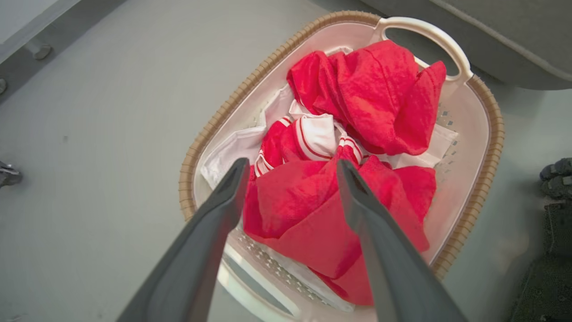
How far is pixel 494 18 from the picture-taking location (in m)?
0.25

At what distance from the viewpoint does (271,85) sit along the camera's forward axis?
237 mm

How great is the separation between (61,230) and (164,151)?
16.9 centimetres

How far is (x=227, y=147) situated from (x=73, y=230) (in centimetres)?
25.8

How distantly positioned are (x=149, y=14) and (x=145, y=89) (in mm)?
170

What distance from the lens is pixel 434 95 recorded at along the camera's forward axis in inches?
7.25

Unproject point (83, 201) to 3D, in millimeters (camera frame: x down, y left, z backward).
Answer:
(66, 283, -296)

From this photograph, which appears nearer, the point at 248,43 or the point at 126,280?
the point at 126,280

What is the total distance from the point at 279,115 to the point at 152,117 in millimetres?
221

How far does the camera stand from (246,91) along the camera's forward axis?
0.718ft

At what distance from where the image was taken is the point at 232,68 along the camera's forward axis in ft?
1.25

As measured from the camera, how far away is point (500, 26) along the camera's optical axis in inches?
9.75

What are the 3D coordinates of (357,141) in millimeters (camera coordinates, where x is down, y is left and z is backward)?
(-14, -73, -225)

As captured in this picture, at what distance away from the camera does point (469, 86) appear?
7.93 inches

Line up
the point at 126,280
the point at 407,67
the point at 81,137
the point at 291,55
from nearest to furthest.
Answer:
the point at 407,67 → the point at 291,55 → the point at 126,280 → the point at 81,137

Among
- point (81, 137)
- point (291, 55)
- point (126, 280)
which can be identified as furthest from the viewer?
point (81, 137)

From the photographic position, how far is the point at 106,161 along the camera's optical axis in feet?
1.04

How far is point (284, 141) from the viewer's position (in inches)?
8.90

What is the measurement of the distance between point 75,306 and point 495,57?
2.056 feet

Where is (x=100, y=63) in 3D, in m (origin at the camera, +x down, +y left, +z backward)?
(-0.157, 0.321, -0.366)

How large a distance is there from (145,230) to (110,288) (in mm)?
79

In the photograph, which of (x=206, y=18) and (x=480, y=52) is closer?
(x=480, y=52)

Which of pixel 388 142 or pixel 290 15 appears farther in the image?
pixel 290 15
